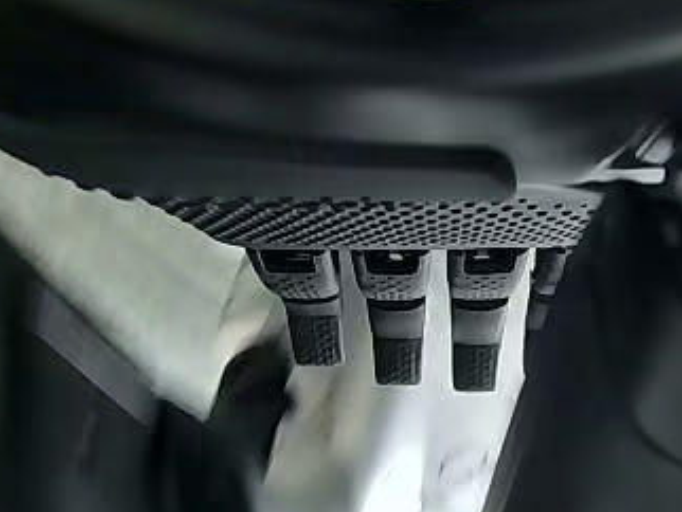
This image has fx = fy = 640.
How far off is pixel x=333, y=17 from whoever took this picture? 54 mm
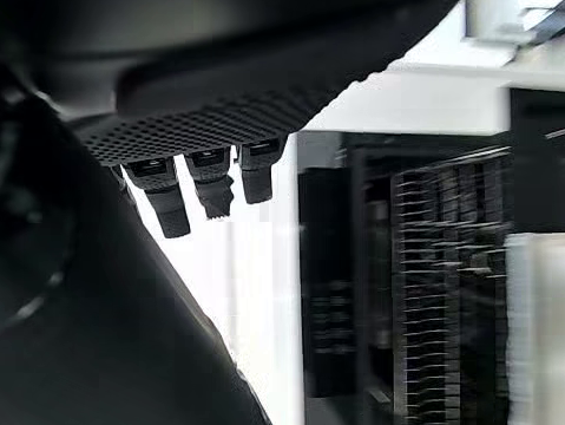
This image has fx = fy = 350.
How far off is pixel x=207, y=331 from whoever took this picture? 73 mm
